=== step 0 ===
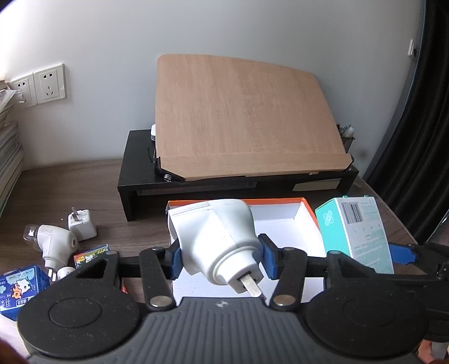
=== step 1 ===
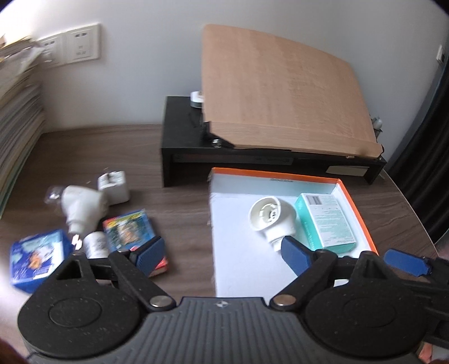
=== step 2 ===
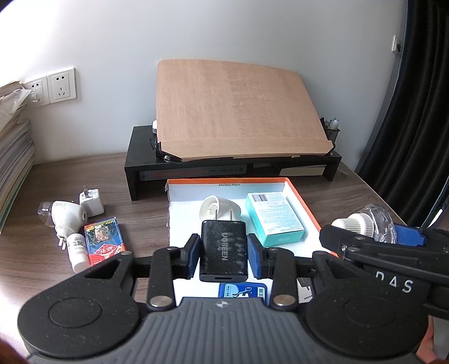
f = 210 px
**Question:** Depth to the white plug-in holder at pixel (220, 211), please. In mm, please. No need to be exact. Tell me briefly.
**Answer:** Depth: 296 mm.

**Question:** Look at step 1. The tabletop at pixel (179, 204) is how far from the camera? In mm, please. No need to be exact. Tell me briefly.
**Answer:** That's 301 mm.

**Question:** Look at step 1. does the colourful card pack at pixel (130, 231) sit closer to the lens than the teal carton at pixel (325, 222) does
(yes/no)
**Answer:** yes

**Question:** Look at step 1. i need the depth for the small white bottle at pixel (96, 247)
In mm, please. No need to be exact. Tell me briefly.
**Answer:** The small white bottle at pixel (96, 247) sits about 199 mm away.

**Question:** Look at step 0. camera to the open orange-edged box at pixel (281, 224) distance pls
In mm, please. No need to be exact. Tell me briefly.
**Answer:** Somewhere near 352 mm.

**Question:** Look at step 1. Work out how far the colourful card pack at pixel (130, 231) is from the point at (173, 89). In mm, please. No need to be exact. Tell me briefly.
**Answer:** Best guess: 318 mm.

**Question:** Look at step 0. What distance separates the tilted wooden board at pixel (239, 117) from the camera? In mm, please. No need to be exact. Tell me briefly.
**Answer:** It's roughly 346 mm from the lens.

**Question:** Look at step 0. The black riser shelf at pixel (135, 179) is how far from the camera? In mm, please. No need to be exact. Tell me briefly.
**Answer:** The depth is 286 mm.

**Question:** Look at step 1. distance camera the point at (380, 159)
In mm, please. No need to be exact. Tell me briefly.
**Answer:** Estimated at 359 mm.

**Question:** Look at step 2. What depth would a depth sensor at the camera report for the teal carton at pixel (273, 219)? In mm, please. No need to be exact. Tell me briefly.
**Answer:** Estimated at 322 mm.

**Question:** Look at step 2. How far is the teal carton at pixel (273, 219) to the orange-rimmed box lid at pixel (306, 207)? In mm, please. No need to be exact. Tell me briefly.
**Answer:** ~61 mm

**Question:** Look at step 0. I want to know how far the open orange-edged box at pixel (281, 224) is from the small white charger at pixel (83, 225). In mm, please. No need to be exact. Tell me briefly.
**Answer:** Around 320 mm, point to point.

